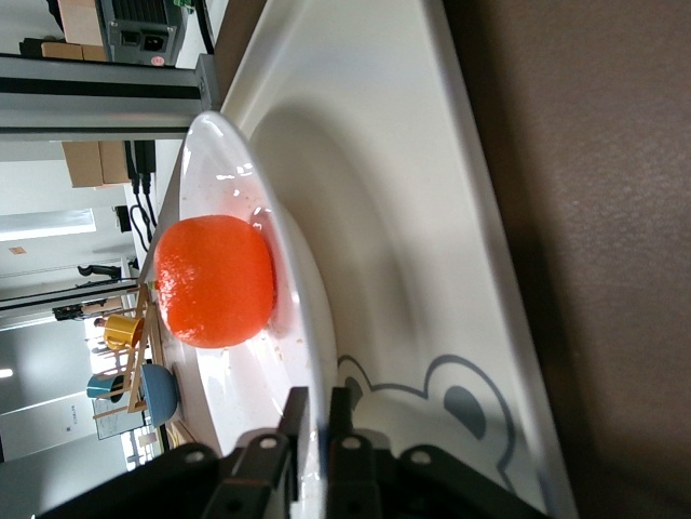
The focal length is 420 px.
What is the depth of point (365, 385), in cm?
17.0
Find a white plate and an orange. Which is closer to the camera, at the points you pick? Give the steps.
White plate: at (248, 378), depth ≈ 26.8 cm
Orange: at (212, 260), depth ≈ 18.9 cm
Compare the depths: 18.9 < 26.8
Closer: orange
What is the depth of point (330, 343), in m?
0.167
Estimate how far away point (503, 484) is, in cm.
11.4
